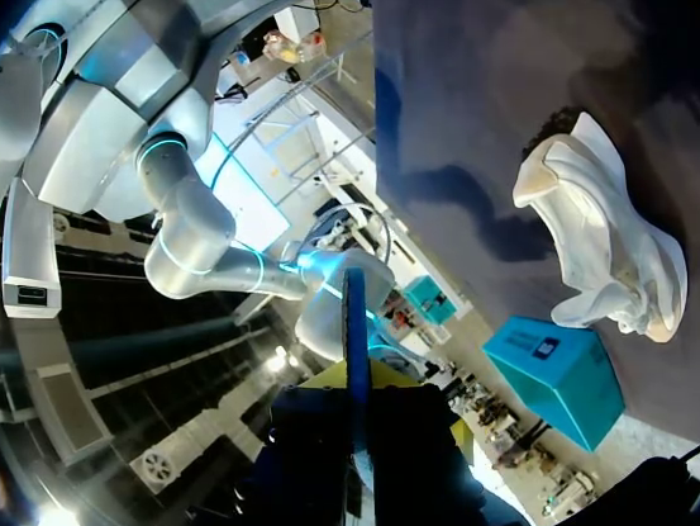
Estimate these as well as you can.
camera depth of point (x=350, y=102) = 2.3 m
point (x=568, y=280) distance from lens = 0.2 m
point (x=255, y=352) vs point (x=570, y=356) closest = Point (x=570, y=356)
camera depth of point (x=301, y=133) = 3.5 m
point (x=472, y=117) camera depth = 0.3 m
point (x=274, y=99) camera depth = 2.9 m
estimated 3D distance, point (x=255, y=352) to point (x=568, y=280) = 8.2 m
